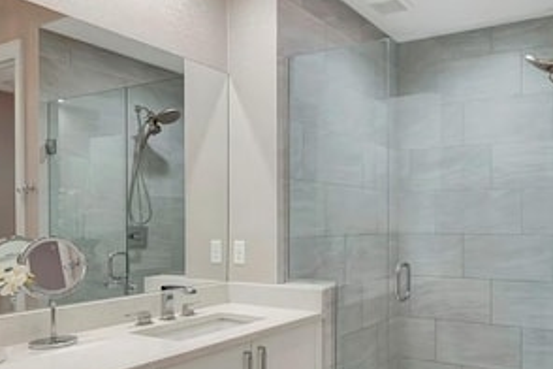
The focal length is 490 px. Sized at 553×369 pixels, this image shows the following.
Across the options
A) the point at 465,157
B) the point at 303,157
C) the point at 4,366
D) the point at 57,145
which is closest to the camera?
the point at 4,366

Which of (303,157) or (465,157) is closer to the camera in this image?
(303,157)

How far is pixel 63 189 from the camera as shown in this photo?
211cm

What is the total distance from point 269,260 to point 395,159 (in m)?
1.18

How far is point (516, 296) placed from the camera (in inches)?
108

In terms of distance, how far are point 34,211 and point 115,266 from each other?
377 mm

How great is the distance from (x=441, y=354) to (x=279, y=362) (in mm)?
1536

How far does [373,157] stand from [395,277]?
2.73ft

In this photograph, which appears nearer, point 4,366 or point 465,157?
point 4,366

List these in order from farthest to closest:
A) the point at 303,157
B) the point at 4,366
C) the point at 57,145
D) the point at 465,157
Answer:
the point at 465,157, the point at 303,157, the point at 57,145, the point at 4,366

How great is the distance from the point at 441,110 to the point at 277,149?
1.31 m

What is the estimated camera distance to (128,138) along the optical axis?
236cm

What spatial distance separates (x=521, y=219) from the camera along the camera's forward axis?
274 centimetres

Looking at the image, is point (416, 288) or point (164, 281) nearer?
point (164, 281)

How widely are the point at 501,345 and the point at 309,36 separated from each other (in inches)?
85.3

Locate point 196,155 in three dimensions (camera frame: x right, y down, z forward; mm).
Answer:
(-344, -130, 2560)

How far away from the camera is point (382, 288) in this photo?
2.91 meters

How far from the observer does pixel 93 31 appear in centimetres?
224

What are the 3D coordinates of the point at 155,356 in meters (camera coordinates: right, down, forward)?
(-0.35, 0.53, 1.61)

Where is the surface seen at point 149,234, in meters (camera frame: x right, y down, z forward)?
(-0.52, 0.23, 2.37)

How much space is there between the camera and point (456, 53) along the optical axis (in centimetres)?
314

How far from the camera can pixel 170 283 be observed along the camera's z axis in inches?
93.9

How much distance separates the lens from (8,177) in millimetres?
1988
